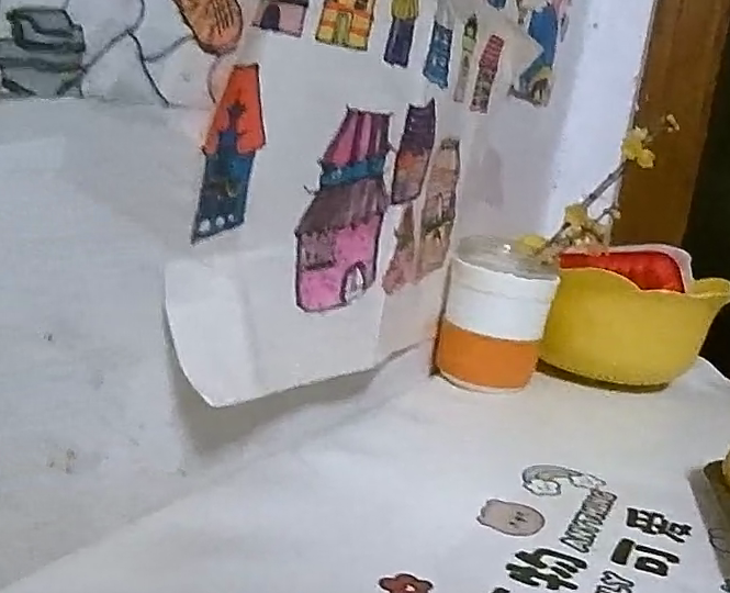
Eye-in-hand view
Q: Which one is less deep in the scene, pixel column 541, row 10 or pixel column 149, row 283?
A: Looks like pixel column 149, row 283.
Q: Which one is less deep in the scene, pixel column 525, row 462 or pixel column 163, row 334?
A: Looks like pixel column 163, row 334.
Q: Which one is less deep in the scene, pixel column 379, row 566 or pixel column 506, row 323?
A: Looks like pixel column 379, row 566.
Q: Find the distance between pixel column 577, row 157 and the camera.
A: Around 844 mm.
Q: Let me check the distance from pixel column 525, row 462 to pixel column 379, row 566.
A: 173 mm
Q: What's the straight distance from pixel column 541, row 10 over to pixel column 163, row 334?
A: Around 486 mm.
